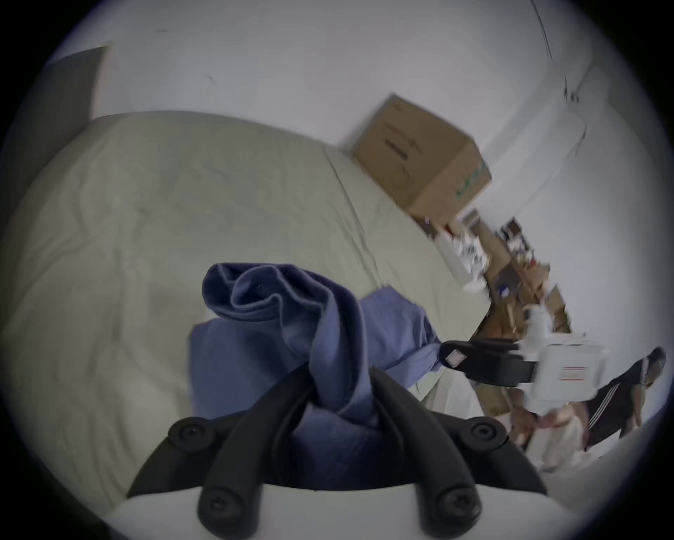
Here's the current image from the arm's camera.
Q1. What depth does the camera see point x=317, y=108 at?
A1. That's 81.5 centimetres.

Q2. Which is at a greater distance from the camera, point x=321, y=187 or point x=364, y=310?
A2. Point x=321, y=187.

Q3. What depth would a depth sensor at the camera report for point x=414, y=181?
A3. The camera is 82.3 centimetres from point x=414, y=181.

